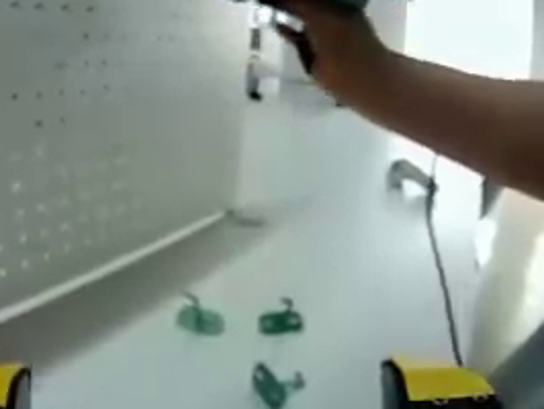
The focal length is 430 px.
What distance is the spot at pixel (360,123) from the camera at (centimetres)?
159.4

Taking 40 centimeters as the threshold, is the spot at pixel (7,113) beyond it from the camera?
Nope.

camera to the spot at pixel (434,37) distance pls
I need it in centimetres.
445.4

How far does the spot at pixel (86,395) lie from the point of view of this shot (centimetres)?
28.5

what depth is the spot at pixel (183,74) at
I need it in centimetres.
48.7

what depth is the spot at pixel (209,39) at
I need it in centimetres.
51.6

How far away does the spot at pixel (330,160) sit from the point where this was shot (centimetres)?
103.1

